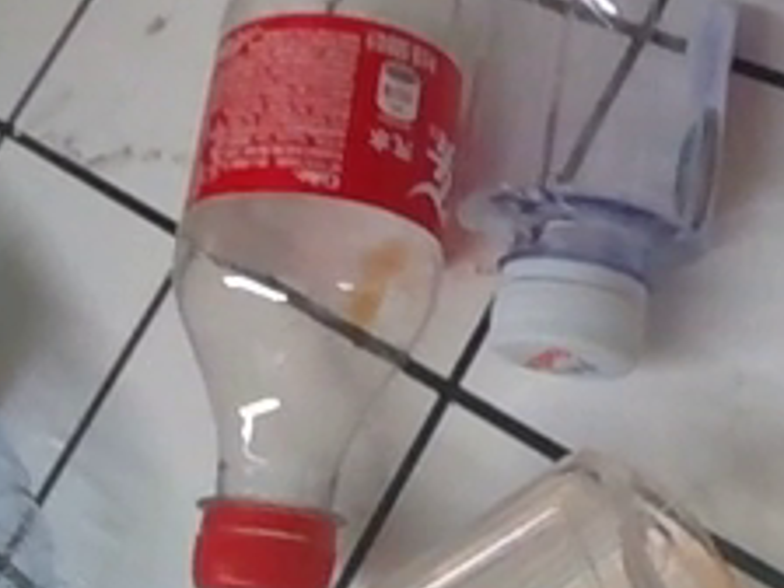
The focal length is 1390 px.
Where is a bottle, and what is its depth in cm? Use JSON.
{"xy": [337, 96], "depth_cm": 31.2}
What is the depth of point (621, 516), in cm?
25.1
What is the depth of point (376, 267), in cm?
30.9
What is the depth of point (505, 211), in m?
0.311
